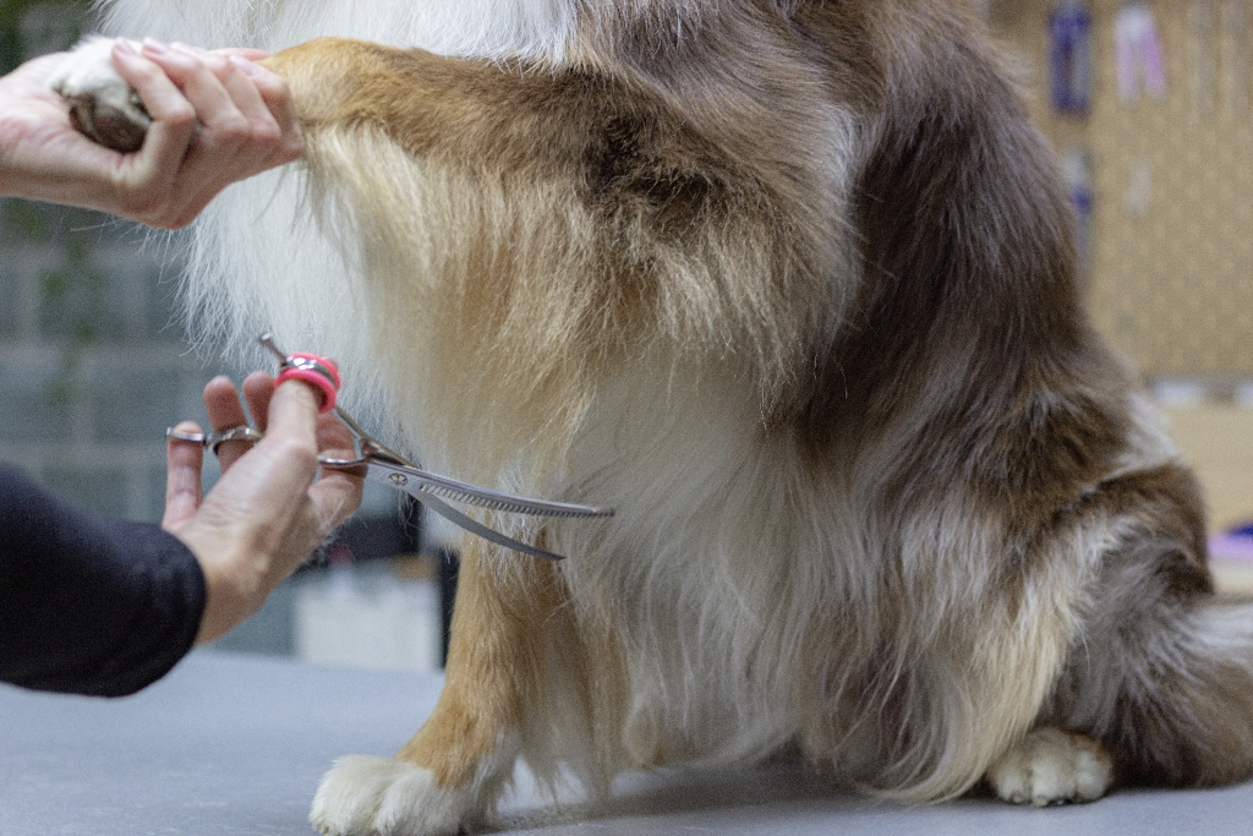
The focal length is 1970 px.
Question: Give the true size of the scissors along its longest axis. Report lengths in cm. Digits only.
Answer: 17

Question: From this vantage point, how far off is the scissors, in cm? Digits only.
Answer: 76

